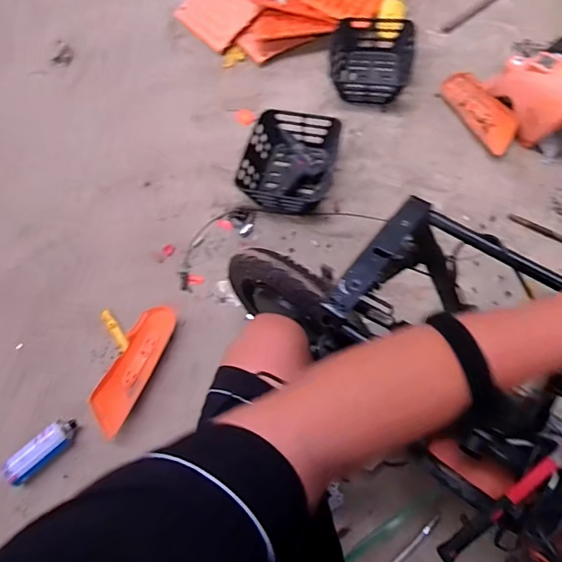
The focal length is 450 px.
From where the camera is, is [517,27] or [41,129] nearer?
[41,129]

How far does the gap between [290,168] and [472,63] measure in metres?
0.89

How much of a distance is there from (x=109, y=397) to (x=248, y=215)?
672mm

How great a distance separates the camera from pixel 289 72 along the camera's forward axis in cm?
176.1

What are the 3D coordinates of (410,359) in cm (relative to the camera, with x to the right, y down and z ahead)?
(8.9, 5.4, 31.0)

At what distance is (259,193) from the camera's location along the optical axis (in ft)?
4.63

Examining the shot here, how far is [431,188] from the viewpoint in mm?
1395

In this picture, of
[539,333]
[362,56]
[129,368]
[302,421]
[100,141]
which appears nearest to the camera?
[302,421]

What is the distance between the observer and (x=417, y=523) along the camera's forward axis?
1.02m

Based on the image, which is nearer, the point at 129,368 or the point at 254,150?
the point at 129,368

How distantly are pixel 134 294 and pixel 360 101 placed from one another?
3.499 feet

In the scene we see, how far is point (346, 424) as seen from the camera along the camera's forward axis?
0.30 metres

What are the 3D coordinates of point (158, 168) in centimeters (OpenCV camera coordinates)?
(-42.0, -38.4, 154.3)

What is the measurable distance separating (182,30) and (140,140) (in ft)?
2.01

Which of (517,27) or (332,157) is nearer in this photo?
(332,157)

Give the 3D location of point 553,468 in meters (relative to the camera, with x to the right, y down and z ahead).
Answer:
(0.460, 0.316, 0.761)

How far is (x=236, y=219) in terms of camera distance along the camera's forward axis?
1435 mm

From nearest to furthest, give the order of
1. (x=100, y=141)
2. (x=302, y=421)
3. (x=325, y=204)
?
(x=302, y=421)
(x=325, y=204)
(x=100, y=141)

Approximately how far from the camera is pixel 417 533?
1.02 metres

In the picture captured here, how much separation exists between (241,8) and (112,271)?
4.023ft

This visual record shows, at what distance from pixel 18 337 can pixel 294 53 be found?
1422mm

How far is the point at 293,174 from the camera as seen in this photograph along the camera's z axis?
144.6 centimetres

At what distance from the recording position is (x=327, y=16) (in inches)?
70.25
